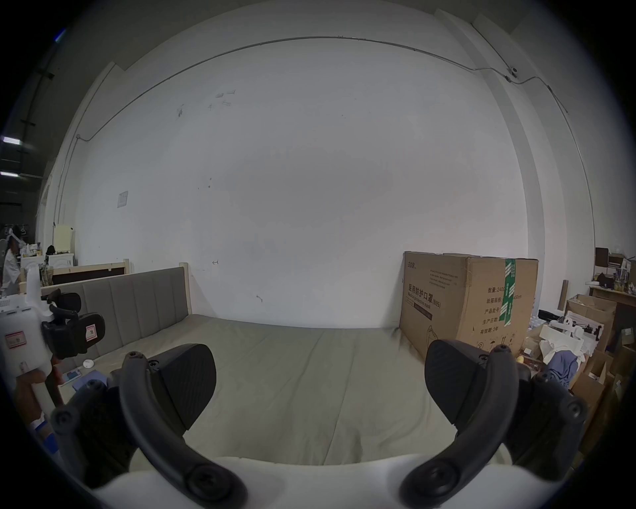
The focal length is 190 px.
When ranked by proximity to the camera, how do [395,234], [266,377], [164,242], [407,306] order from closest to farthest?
[266,377]
[407,306]
[395,234]
[164,242]

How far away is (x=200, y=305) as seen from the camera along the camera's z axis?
1206mm

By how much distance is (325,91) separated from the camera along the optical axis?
1091 mm

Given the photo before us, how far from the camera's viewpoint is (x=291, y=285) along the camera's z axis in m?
1.160

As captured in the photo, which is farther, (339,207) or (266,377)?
(339,207)

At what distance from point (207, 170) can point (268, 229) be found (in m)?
0.700

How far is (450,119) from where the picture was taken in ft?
3.319

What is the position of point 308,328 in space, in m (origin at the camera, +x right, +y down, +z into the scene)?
(-0.055, 0.463, 1.123)

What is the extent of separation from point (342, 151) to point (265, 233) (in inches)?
28.73

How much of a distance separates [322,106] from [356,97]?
0.278m

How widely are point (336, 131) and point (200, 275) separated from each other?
1.394m

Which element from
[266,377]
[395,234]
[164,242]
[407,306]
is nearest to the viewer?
[266,377]

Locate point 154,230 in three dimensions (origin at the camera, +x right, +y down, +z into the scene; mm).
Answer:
(-1402, -207, 1212)

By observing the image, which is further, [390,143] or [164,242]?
[164,242]

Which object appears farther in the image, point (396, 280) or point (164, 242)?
point (164, 242)

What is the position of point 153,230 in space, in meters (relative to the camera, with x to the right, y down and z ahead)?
(-1.417, -0.211, 1.212)

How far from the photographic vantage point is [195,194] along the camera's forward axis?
117.9 centimetres

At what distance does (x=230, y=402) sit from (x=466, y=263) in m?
0.910

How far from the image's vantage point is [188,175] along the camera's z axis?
1.177 metres

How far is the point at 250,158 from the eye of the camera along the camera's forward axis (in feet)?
3.757

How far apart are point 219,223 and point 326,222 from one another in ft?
2.395

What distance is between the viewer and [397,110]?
1055 mm

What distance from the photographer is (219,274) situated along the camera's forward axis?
118.9cm
